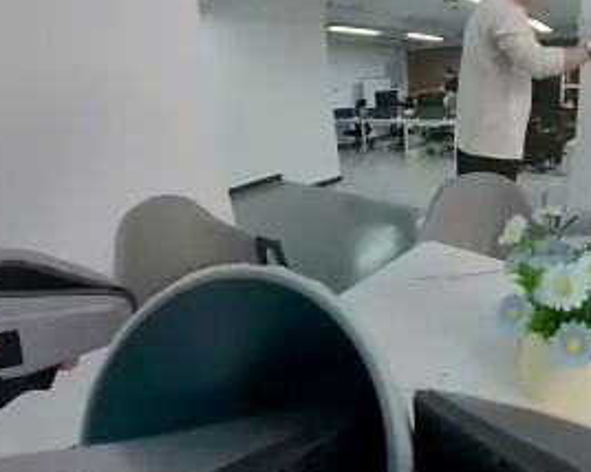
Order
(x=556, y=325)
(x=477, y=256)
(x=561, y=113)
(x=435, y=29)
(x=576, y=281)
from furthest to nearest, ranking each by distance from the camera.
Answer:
(x=435, y=29) → (x=561, y=113) → (x=477, y=256) → (x=556, y=325) → (x=576, y=281)

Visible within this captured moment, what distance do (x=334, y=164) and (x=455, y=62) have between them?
280.4cm

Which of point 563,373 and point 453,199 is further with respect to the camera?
point 453,199

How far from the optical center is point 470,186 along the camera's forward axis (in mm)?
818

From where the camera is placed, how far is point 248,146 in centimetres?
420.5

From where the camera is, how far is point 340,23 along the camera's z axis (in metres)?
4.746

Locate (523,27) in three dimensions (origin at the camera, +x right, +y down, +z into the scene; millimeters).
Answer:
(767, -770, 869)

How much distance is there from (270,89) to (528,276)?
172.84 inches

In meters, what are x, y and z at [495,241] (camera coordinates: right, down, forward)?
(0.558, 0.018, 0.818)

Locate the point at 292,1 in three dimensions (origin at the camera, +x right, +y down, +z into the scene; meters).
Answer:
(-0.207, -3.093, 3.944)

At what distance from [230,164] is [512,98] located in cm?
351.4

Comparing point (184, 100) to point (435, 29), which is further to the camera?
point (435, 29)

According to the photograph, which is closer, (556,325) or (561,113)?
(556,325)

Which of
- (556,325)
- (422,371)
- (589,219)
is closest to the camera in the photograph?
(556,325)

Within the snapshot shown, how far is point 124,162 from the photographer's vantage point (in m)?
1.025

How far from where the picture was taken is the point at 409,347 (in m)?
0.384

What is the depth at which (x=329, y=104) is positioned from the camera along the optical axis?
461.3cm

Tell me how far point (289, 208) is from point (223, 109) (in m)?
1.482

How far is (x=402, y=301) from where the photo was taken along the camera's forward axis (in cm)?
47.2

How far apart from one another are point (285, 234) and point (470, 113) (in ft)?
6.942

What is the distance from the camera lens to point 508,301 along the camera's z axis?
0.246 meters

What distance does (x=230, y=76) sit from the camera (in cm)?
388.5

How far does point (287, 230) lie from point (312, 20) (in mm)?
3076
